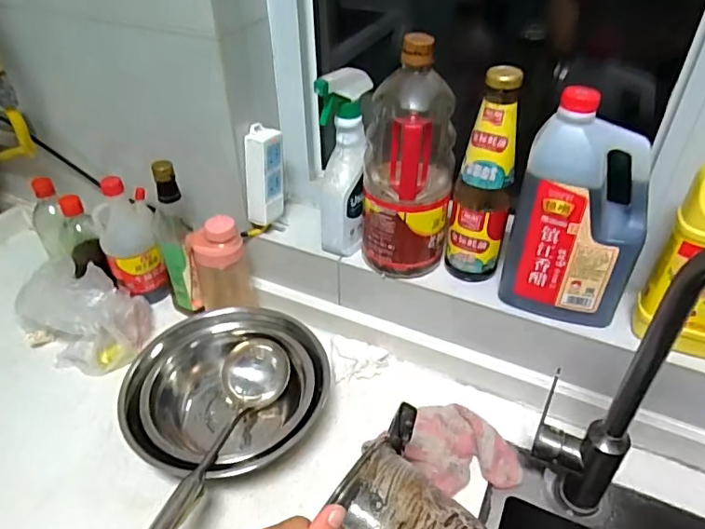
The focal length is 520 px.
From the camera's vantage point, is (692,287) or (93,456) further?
(93,456)

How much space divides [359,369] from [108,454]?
32.9 centimetres

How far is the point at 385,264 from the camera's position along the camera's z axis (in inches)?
27.10

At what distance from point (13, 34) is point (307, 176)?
18.34 inches

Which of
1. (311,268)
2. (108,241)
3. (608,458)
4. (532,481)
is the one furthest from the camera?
(311,268)

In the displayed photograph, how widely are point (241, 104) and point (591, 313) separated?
1.816 ft

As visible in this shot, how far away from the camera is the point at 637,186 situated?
543 mm

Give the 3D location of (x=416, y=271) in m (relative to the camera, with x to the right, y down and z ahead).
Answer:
(0.086, 0.009, 0.693)

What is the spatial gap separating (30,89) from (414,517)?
2.708 feet

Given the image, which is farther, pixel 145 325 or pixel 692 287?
pixel 145 325

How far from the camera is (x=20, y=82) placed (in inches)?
31.08

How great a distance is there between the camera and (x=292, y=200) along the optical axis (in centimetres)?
83.1

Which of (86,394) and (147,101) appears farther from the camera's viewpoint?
(147,101)

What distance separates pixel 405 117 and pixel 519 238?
0.190 m

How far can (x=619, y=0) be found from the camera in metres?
1.173

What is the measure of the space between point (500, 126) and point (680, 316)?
0.264 meters

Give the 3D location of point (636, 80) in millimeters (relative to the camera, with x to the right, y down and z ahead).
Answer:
(351, -227, 642)

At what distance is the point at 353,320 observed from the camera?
30.41 inches

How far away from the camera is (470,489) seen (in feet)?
1.973

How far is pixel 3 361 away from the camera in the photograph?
73.3cm

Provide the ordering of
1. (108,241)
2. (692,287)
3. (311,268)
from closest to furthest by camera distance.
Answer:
(692,287)
(108,241)
(311,268)

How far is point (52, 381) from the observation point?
2.324 feet

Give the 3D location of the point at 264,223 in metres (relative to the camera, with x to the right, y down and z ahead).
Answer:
(-0.126, -0.059, 0.741)
